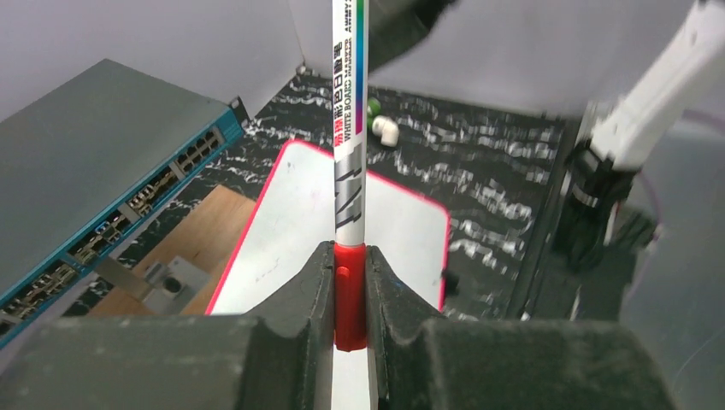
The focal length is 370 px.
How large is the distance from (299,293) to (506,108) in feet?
2.756

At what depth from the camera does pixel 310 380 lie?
6.6 cm

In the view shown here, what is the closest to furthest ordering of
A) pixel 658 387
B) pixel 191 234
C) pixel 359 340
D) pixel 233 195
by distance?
1. pixel 658 387
2. pixel 359 340
3. pixel 191 234
4. pixel 233 195

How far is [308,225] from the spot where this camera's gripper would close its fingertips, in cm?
36.7

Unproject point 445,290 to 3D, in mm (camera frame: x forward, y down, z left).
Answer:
(573, 128, -138)

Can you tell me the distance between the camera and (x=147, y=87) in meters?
0.489

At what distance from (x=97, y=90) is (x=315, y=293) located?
56.7 cm

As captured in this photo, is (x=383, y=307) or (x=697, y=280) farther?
(x=697, y=280)

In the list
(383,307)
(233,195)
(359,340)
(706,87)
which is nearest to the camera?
(383,307)

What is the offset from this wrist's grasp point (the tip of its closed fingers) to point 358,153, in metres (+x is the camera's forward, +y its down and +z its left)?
(-0.036, -0.035, -0.003)

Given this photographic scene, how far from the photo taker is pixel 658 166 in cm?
65.1

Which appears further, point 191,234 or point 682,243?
point 191,234

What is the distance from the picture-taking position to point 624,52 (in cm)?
66.9

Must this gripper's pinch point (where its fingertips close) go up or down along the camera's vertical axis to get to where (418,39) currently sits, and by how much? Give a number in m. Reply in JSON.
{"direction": "up", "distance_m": 0.141}

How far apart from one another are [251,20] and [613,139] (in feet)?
2.587

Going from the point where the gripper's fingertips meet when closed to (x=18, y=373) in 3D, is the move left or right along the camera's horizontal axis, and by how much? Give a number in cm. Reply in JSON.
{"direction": "left", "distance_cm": 2.6}

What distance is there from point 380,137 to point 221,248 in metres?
0.406

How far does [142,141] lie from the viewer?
1.380 feet

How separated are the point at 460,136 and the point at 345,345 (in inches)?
28.79

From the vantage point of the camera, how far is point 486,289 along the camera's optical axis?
0.568m

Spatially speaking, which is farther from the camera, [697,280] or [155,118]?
[697,280]

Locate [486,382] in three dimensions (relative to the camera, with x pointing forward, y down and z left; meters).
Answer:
(0.030, 0.014, -0.011)

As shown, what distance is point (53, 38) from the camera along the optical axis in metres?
0.554

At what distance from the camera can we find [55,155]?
0.428 meters

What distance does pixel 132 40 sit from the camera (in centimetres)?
65.2

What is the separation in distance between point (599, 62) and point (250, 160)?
747 millimetres

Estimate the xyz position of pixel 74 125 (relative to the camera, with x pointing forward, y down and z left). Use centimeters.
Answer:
(46.1, -10.6, 35.5)
